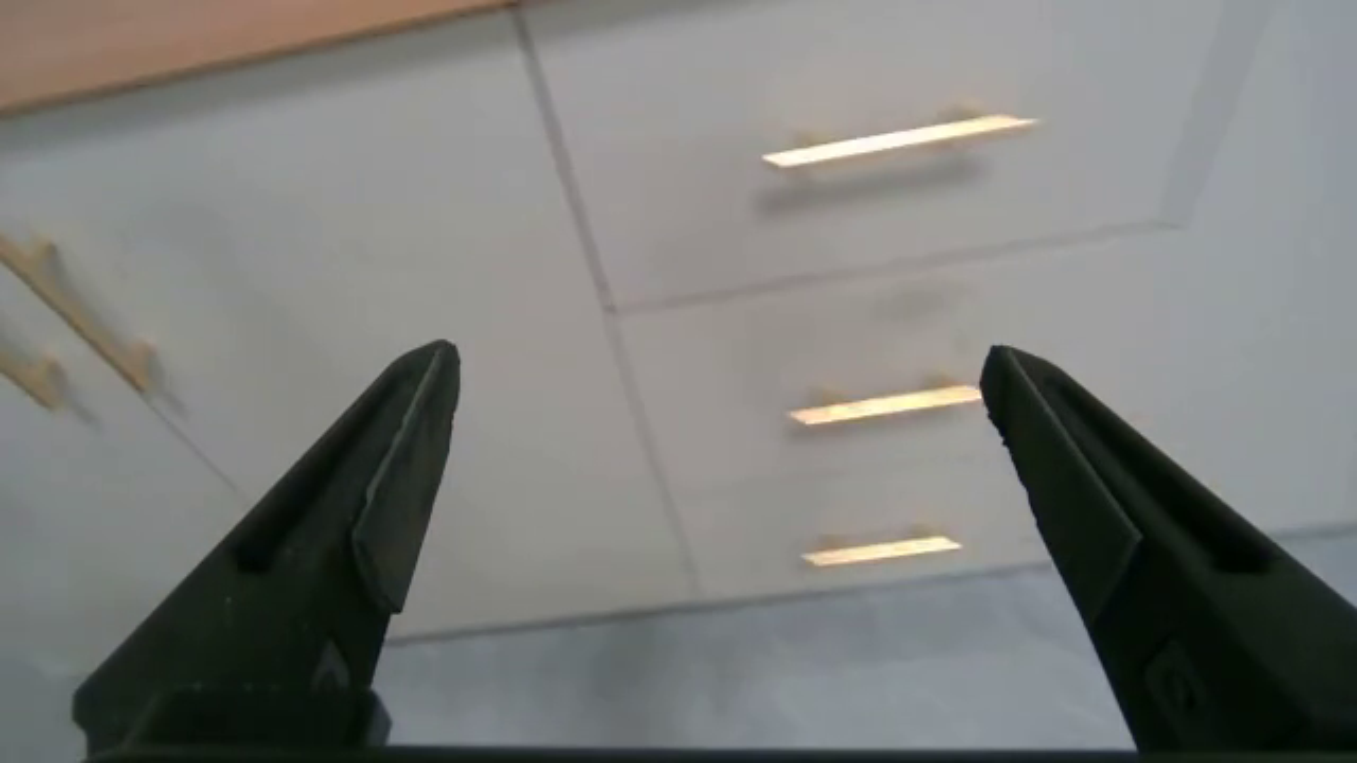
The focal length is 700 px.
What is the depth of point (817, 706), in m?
0.805
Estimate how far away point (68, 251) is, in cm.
47.2
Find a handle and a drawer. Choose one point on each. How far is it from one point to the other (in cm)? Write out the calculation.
Handle: pixel (130, 359), depth ≈ 53.2 cm
Drawer: pixel (694, 85), depth ≈ 41.4 cm
Offset in the image plane ≈ 46.1 cm
Depth offset = 53.2 - 41.4 = 11.8 cm
Total distance = √(offset in the image plane² + depth offset²) = √(46.1² + 11.8²) = 47.6 cm
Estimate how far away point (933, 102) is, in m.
0.427
